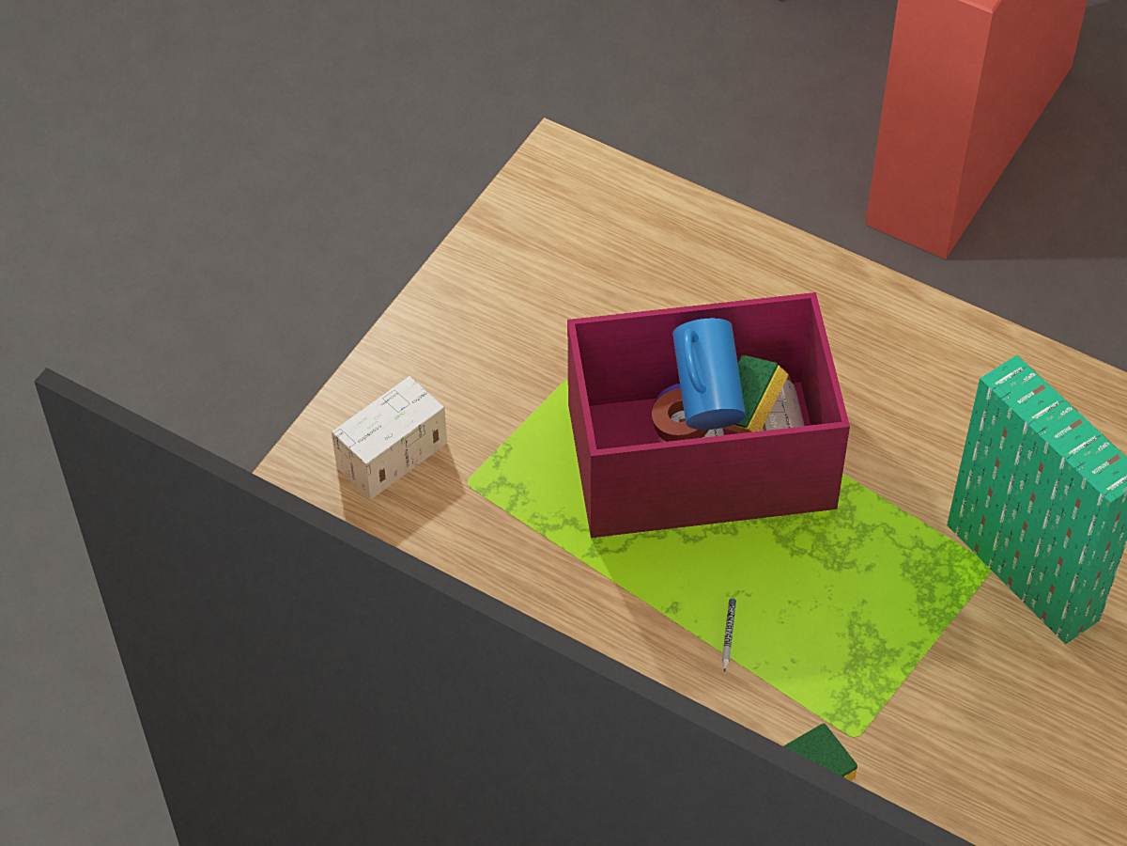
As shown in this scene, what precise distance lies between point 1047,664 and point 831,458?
0.34 m

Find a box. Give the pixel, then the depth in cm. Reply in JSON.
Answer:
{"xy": [390, 437], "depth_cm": 282.0}

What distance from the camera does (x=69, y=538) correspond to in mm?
3911

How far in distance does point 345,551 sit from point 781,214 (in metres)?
2.20

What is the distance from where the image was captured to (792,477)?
9.104ft

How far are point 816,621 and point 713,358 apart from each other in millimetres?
329

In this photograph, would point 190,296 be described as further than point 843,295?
Yes

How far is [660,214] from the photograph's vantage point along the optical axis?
312.3 cm

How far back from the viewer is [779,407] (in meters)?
2.83

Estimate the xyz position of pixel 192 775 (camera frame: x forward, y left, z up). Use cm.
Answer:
(297.1, 46.6, -44.2)

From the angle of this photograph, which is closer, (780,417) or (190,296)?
(780,417)

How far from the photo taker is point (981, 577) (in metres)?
2.79

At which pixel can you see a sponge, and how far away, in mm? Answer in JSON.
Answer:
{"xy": [758, 391], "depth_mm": 2778}

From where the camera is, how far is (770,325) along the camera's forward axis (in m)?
2.85

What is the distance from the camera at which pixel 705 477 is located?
275.1 centimetres

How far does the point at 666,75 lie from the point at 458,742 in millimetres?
2322

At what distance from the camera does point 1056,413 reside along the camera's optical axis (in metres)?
2.56

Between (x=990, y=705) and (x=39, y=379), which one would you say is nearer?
(x=39, y=379)

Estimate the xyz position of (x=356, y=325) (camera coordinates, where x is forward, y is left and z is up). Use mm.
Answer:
(4170, 366, 172)
